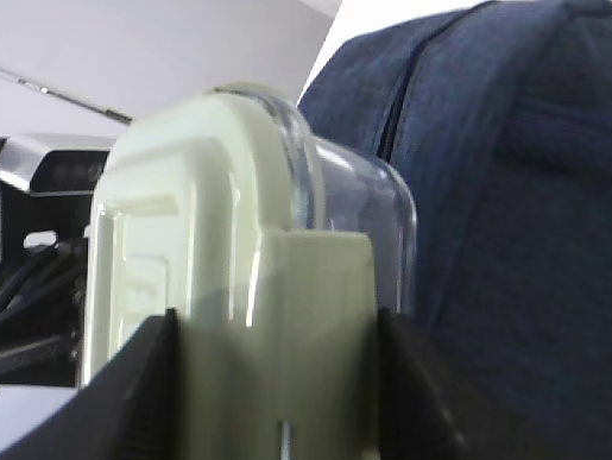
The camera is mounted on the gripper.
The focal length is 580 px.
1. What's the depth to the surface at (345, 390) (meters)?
0.105 meters.
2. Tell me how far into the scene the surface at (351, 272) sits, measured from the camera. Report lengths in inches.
4.3 inches.
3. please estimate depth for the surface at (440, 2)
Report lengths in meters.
0.562 meters.
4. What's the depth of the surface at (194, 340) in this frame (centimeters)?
11.1 centimeters.
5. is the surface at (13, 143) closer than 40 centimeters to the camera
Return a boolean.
True
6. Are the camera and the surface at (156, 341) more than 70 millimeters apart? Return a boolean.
True
